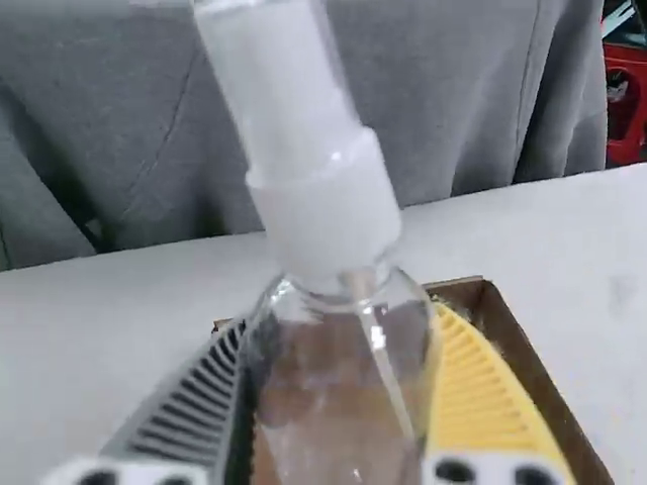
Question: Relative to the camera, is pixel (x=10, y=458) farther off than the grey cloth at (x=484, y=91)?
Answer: Nope.

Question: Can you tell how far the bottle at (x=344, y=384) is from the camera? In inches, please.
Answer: 3.8 inches.

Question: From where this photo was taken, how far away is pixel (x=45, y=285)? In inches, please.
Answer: 15.9 inches.

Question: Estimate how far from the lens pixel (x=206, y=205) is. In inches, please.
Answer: 17.4 inches.

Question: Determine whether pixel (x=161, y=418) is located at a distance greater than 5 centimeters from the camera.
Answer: Yep.

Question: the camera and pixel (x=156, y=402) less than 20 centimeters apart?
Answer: Yep.

